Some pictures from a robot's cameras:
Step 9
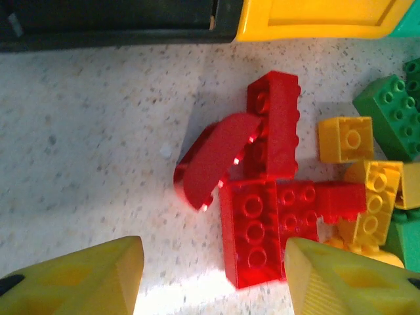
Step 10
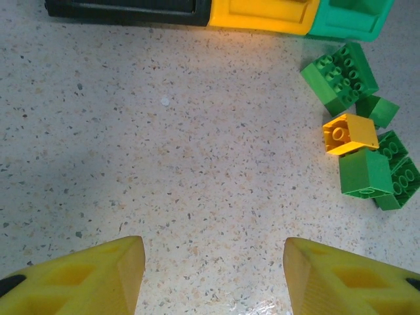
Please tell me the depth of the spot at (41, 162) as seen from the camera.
16.2 cm
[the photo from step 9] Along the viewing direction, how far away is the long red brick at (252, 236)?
15.6 cm
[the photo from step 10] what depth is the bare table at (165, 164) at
19.4 cm
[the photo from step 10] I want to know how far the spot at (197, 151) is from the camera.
20.8 cm
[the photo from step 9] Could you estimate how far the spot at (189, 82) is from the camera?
16.7 cm
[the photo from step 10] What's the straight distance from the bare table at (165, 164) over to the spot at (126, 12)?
11.6 cm
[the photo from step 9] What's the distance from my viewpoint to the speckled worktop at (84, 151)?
14.7 cm
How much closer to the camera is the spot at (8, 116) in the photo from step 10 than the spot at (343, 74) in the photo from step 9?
4.3 cm
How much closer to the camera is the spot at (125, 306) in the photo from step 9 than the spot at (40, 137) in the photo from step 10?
9.0 cm
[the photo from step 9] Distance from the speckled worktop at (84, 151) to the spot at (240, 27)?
11.3 cm
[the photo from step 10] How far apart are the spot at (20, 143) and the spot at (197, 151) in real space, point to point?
12.0 cm
